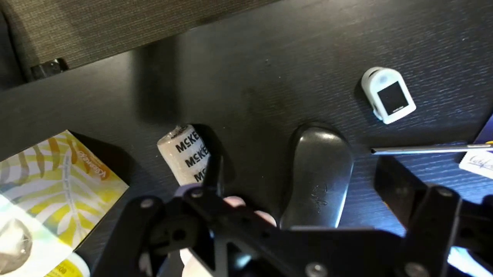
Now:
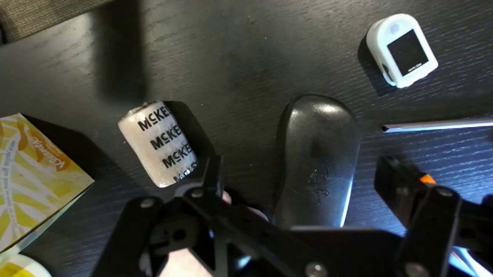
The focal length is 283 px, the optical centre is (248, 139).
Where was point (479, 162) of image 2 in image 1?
[446, 178]
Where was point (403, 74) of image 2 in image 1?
[388, 113]
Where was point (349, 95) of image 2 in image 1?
[346, 124]
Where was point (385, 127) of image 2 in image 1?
[373, 150]
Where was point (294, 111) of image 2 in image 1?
[302, 139]
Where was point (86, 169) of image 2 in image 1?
[122, 177]
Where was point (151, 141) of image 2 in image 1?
[185, 160]
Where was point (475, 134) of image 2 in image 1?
[444, 157]
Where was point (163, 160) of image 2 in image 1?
[194, 175]
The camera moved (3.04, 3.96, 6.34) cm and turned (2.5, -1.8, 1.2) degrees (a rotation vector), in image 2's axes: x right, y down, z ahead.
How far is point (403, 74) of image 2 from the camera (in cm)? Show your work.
Match in image 1: (388, 113)
Lens distortion: small
Without the rotation = (388, 113) rotated by (-2.5, 1.8, -1.2) degrees = (398, 122)
Disparity in y = 122 - 74 = 48 px
Pixels from centre = 122 - 139 = -17 px
Depth = (focal length * move down - pixels from centre * move ahead) / disparity = (283 * 3.96 - (-17) * 6.34) / 48 = (1120.68 - (-107.78)) / 48 = 1228.46 / 48 = 25.6 cm
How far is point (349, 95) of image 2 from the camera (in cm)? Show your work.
Match in image 1: (346, 124)
Lens distortion: small
Without the rotation = (346, 124) rotated by (-2.5, 1.8, -1.2) degrees = (356, 134)
Disparity in y = 134 - 95 = 39 px
Pixels from centre = 134 - 139 = -5 px
Depth = (focal length * move down - pixels from centre * move ahead) / disparity = (283 * 3.96 - (-5) * 6.34) / 39 = (1120.68 - (-31.7)) / 39 = 1152.38 / 39 = 29.5 cm
